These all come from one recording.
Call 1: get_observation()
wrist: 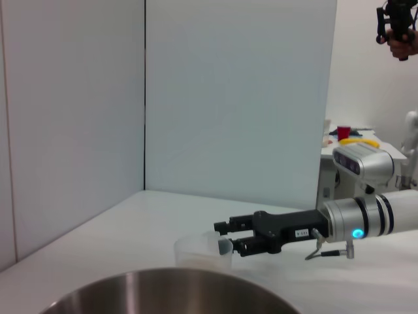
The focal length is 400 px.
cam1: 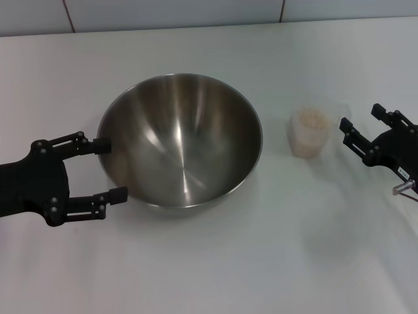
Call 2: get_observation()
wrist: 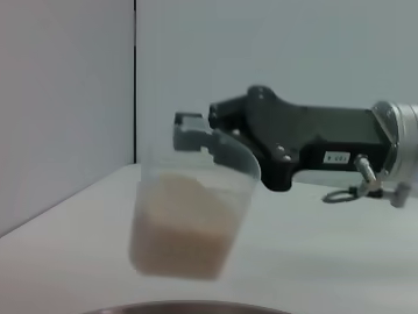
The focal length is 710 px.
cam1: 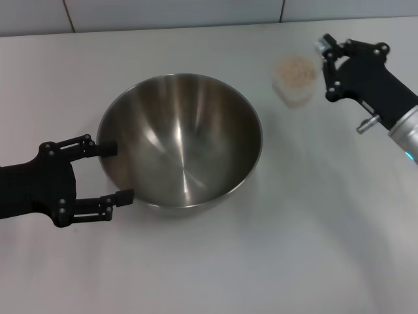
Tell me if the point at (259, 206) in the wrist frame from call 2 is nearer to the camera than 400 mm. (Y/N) N
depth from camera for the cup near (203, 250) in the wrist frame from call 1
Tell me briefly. Its depth is about 489 mm.
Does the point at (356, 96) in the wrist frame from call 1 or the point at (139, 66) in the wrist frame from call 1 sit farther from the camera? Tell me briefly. Farther: the point at (356, 96) in the wrist frame from call 1
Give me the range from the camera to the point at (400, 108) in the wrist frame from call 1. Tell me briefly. 2423 mm, roughly.
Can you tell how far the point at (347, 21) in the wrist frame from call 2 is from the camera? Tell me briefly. The camera is 832 mm from the point at (347, 21) in the wrist frame from call 2.
